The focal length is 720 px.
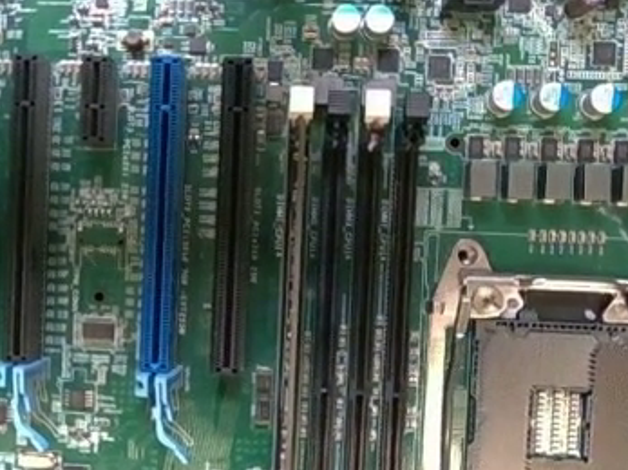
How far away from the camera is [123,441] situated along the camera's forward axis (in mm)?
207

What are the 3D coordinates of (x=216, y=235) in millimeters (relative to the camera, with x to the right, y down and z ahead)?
(-29, 0, 206)

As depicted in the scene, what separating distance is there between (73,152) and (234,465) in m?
0.11

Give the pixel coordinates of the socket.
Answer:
[554, 420]

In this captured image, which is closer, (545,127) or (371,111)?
(371,111)

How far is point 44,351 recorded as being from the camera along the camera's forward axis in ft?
0.68

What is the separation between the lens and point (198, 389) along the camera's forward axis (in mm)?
209

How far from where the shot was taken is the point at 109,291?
0.684 ft

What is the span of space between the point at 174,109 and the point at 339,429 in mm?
104

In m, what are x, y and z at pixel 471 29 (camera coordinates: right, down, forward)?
(0.045, -0.059, 0.215)

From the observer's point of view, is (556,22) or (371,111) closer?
(371,111)

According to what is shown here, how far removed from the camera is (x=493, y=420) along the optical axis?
211 millimetres

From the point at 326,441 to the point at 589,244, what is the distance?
0.310 ft

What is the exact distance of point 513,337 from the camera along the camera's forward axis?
0.21 metres

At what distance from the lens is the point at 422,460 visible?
0.21 meters

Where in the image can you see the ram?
(295, 347)

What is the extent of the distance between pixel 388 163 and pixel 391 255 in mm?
27

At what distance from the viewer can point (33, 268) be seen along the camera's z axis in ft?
0.66
